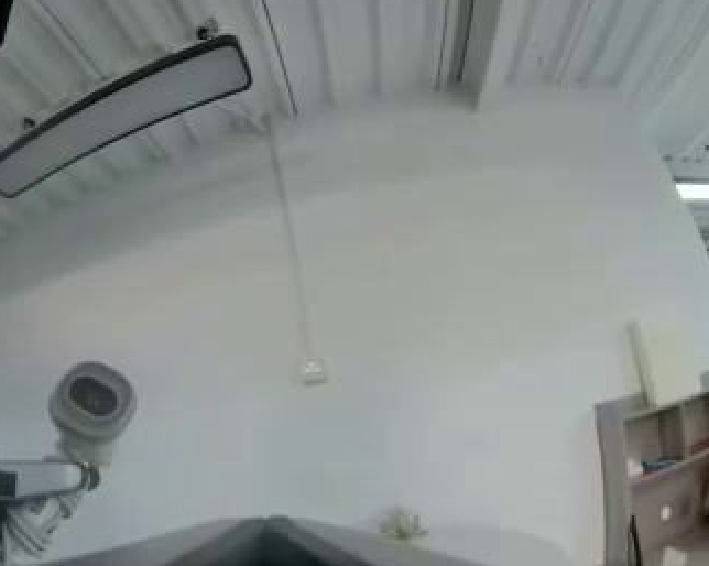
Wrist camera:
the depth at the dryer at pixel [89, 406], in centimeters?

18.9

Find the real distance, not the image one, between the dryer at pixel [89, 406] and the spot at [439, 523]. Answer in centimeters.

119.0

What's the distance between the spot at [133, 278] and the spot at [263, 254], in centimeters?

64.8

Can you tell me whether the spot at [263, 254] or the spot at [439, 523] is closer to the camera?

spot at [439, 523]

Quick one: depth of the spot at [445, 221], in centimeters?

141.5

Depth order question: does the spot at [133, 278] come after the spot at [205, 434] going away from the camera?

Yes

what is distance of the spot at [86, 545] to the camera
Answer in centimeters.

84.9

